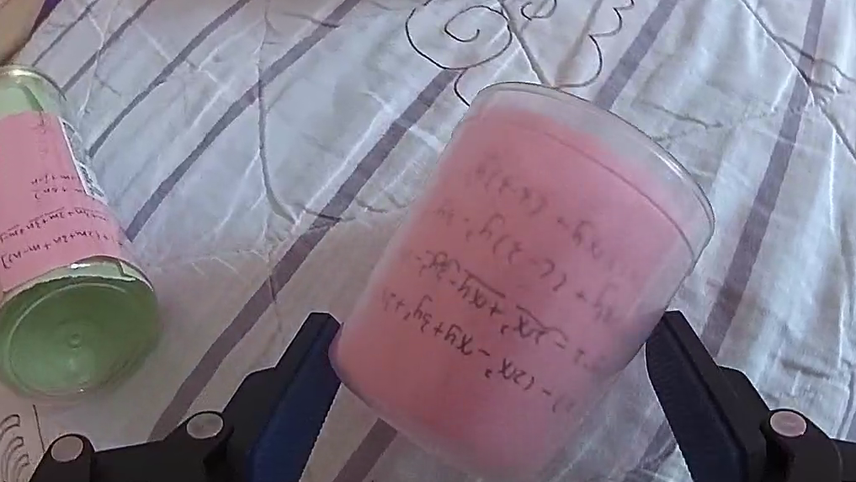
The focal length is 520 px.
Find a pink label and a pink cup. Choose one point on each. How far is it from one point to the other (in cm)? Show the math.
Pink label: at (61, 201), depth ≈ 12.2 cm
Pink cup: at (552, 235), depth ≈ 9.2 cm
Offset across the image ≈ 14.7 cm
Depth offset = 12.2 − 9.2 = 3.0 cm
Total distance = √(offset across the image² + depth offset²) = √(14.7² + 3.0²) = 15.0 cm
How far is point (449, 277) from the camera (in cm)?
9.2
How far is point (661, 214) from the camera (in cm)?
9.6
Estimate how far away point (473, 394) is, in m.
0.086
